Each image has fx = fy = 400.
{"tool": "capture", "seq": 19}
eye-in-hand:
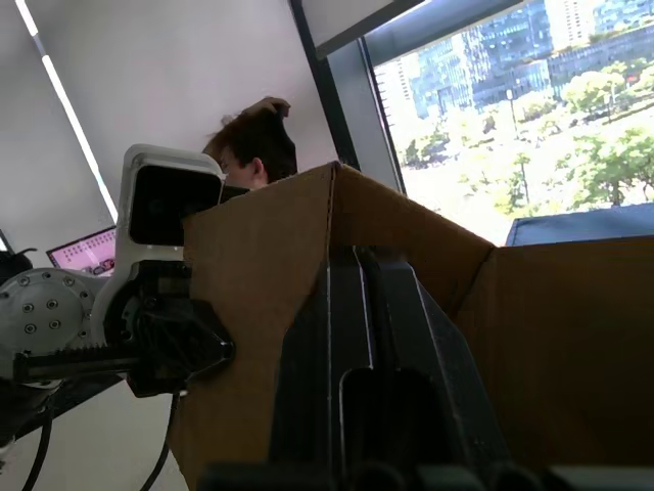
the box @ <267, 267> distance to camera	118 millimetres
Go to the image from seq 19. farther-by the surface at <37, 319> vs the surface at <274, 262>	117 millimetres
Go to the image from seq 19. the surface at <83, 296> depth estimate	245 millimetres
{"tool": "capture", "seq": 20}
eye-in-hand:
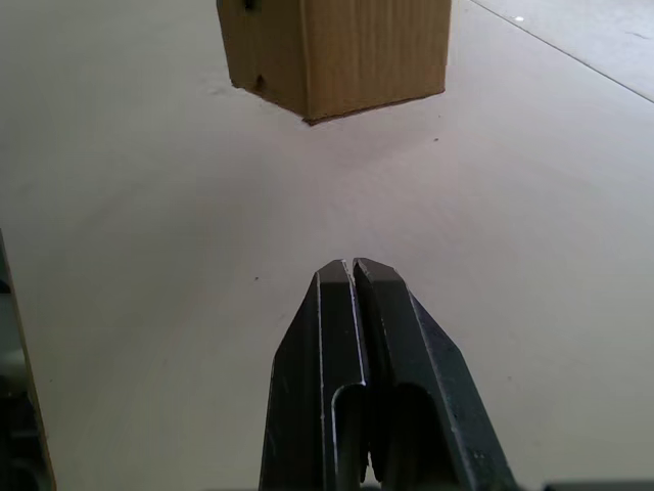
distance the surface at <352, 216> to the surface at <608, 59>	221 millimetres
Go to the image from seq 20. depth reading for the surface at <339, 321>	70 millimetres
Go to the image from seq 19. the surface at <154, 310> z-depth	175 millimetres
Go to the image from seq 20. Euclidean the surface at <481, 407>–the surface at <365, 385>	18 millimetres
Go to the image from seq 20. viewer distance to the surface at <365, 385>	61 millimetres
